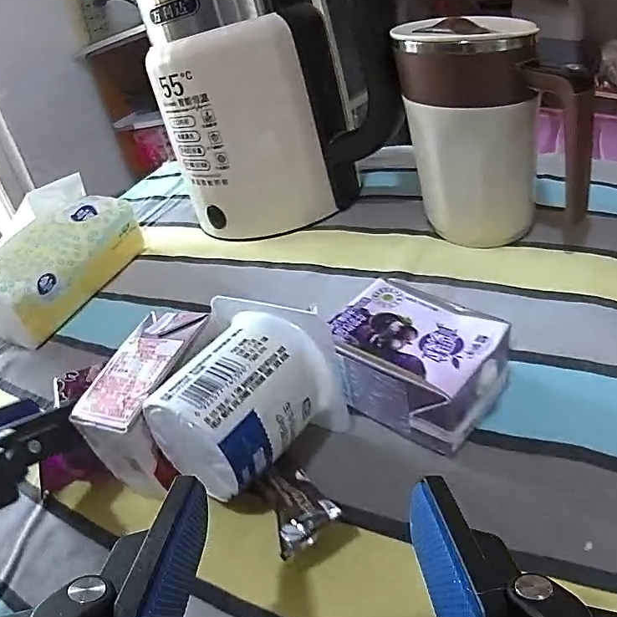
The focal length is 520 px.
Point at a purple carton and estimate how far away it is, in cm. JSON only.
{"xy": [426, 364], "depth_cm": 19.4}
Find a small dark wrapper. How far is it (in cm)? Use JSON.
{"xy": [301, 507], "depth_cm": 18.1}
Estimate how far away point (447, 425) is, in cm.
18.9
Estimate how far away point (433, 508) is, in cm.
10.7
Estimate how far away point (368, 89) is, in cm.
29.9
